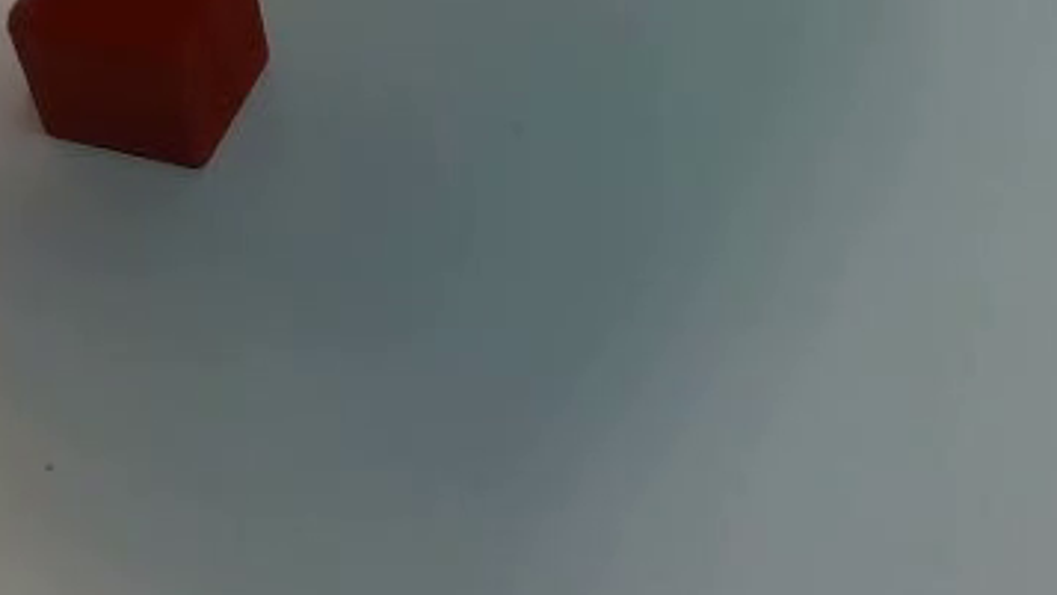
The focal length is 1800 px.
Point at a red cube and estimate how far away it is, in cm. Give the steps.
Position in the image: (140, 37)
Edges: (13, 11), (266, 61)
Apparent span = √((266 - 13)² + (61 - 11)²) = 258 px
Real span ≈ 7.5 cm
Depth = focal length · real span / apparent span = 1800 · 7.5 / 258 = 52.3 cm
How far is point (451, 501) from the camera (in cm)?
44.3
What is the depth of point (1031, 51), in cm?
54.0
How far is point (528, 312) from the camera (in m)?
0.481
